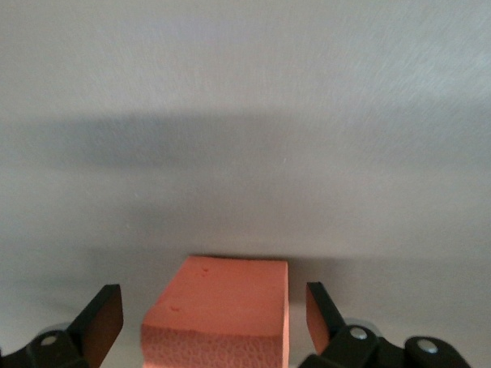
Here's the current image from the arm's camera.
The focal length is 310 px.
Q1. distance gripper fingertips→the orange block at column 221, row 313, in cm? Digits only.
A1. 3.1

